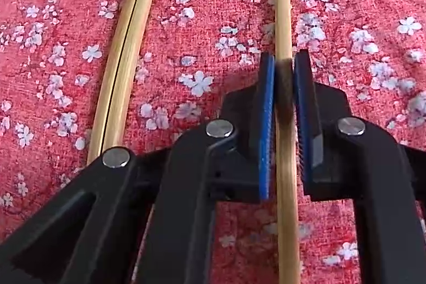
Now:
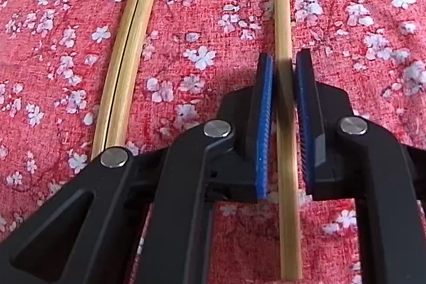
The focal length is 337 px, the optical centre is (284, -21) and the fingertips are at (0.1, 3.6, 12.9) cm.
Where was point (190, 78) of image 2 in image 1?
[186, 105]
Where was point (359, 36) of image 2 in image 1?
[363, 64]
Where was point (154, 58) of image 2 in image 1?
[148, 82]
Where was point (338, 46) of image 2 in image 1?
[342, 74]
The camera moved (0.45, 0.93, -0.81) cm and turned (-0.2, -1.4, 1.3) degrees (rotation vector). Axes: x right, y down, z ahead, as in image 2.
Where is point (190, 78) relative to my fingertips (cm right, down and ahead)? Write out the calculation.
In image 1: (186, 105)
Lens distortion: too large to triangulate
Depth ~ 13.3 cm
Right of the camera ~ -3.9 cm
Down from the camera ~ 4.2 cm
Offset = (right, down, depth) - fingertips = (-3.9, 4.2, 13.3) - (0.1, 3.6, 12.9) = (-4.0, 0.6, 0.4) cm
If I closed now, would that point be between the fingertips? maybe
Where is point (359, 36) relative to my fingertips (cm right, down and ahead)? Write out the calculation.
In image 1: (363, 64)
Lens distortion: too large to triangulate
Depth ~ 13.9 cm
Right of the camera = (x - centre x) * depth / focal length = (359 - 284) * 13.9 / 337 = 3.1 cm
Down from the camera = (y - centre y) * depth / focal length = (36 - (-21)) * 13.9 / 337 = 2.4 cm
Offset = (right, down, depth) - fingertips = (3.1, 2.4, 13.9) - (0.1, 3.6, 12.9) = (3.0, -1.2, 1.0) cm
If I closed now, would that point be between the fingertips? maybe
